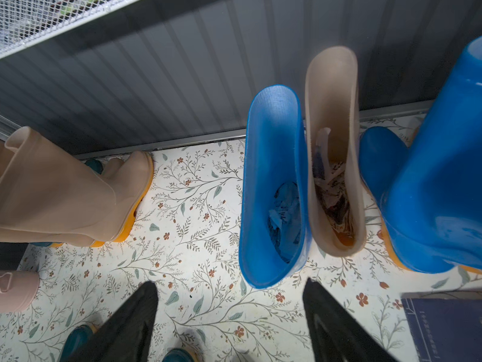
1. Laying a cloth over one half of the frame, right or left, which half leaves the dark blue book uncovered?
left
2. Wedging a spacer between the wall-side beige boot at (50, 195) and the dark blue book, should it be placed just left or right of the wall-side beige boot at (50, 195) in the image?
right
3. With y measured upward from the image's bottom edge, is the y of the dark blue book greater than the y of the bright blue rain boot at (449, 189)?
no
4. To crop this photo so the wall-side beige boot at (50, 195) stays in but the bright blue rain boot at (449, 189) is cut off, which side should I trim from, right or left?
right
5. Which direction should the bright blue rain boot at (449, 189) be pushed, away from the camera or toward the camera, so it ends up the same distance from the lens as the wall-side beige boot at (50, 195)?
away from the camera
